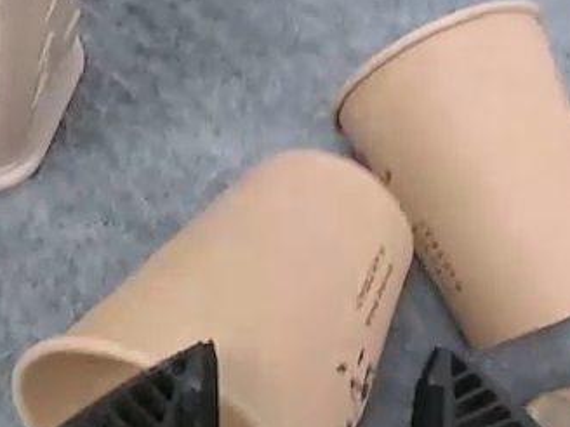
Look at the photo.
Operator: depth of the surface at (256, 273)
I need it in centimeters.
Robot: ~16.9 cm
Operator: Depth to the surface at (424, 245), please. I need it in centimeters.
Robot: ~23.5 cm
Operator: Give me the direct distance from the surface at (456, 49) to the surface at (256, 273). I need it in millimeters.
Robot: ~93 mm
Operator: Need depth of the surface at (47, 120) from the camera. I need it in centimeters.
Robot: ~23.5 cm
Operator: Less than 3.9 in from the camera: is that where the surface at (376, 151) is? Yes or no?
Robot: No
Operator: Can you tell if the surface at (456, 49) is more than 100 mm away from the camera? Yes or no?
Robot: Yes
